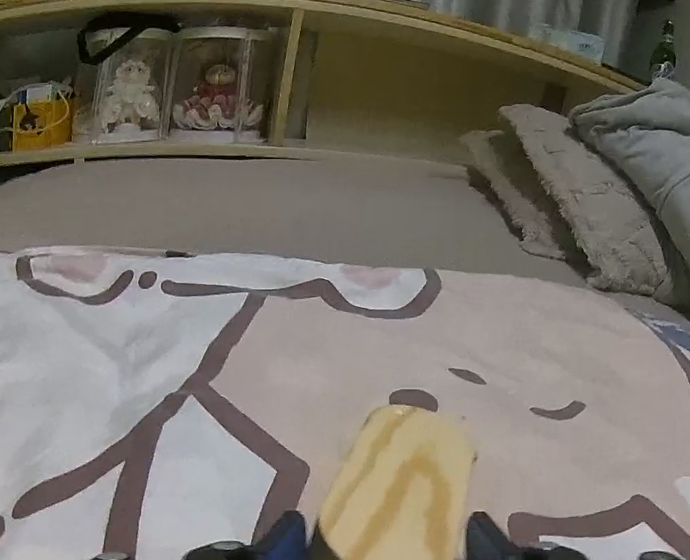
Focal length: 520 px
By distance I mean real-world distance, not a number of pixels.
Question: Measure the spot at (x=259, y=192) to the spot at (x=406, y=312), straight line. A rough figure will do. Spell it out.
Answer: Fifteen inches.

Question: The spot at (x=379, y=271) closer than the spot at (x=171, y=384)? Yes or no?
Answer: No.

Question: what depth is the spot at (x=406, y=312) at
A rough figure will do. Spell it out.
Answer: Thirteen inches.

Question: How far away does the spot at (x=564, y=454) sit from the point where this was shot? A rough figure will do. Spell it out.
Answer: Eight inches.

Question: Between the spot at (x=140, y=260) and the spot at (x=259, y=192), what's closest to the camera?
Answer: The spot at (x=140, y=260).

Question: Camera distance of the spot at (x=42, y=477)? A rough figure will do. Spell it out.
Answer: Six inches.

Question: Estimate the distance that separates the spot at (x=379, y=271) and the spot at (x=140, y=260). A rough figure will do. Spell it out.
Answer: Seven inches.

